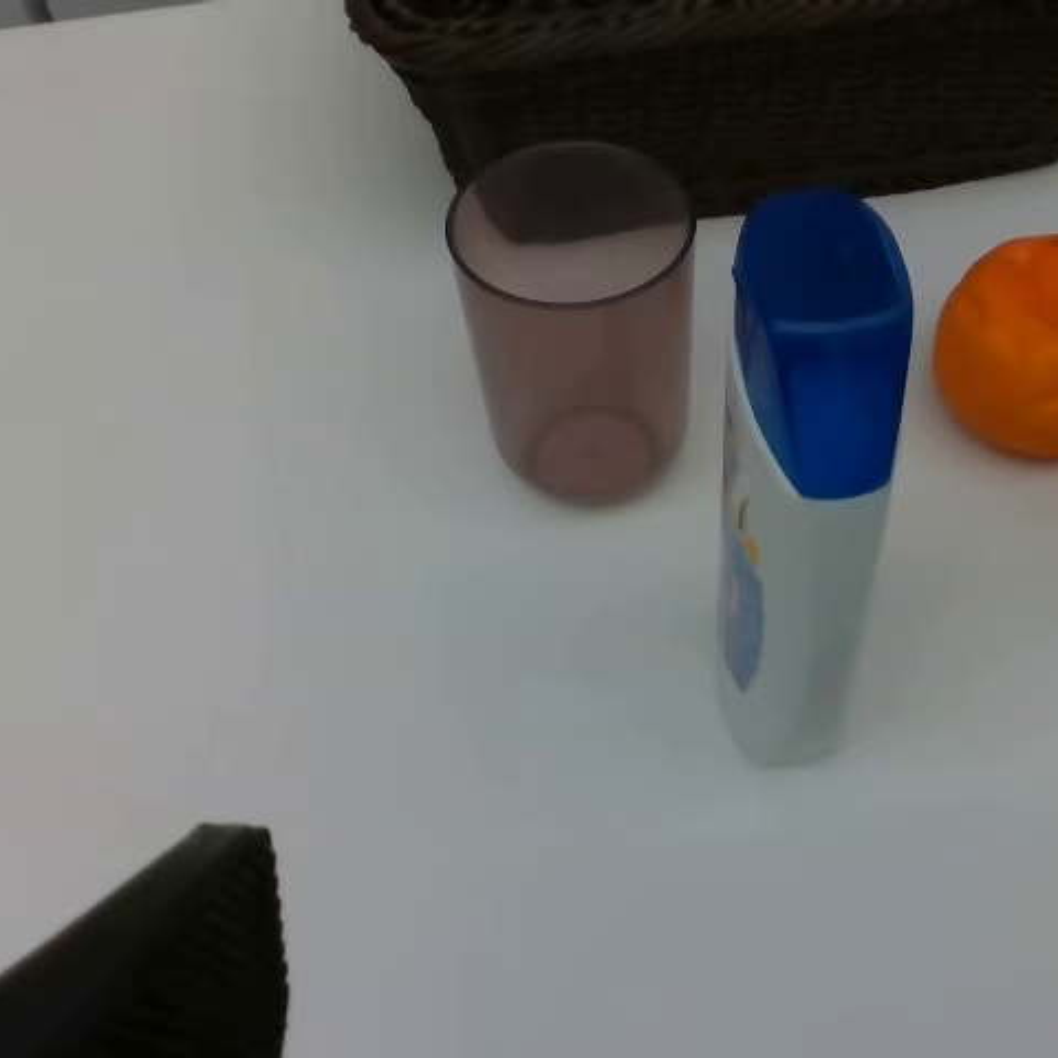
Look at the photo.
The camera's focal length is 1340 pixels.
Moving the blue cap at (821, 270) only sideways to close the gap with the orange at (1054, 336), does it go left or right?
right
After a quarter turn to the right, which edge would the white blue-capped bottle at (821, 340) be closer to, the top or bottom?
bottom
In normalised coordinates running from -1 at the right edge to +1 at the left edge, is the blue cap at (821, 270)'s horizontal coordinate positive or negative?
negative
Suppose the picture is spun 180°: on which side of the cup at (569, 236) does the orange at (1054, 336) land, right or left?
left
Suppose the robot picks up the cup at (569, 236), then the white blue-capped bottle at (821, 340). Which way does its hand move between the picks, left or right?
right
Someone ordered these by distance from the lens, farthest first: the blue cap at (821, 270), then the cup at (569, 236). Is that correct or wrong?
wrong
